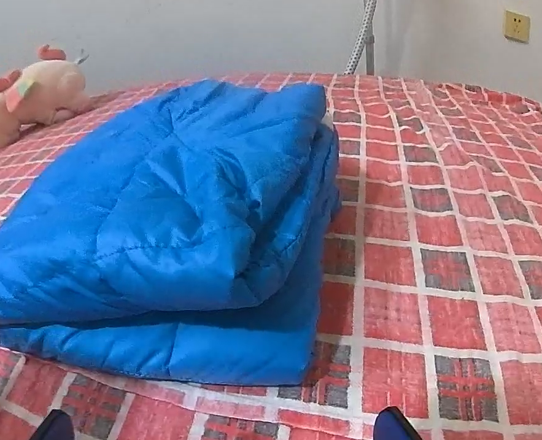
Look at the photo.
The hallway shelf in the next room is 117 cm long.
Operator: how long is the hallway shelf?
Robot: The hallway shelf is 117 cm long.
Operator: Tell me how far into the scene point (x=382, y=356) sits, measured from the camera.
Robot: about 8.3 in
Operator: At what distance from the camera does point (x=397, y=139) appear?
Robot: about 18.3 in
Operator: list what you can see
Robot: blue padded item, checked bed cover, pink plush toy, wall socket
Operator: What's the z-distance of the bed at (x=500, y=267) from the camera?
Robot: about 10.5 in
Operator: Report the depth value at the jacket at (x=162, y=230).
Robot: about 6.1 in
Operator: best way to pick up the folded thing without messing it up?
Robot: Grip all the folded layers together at the edge and lift slowly so it doesn't unfold.
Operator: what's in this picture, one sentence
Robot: A folded blue padded item lies on a bed with a red and white checked cover, with a pink plush toy behind it on the left.
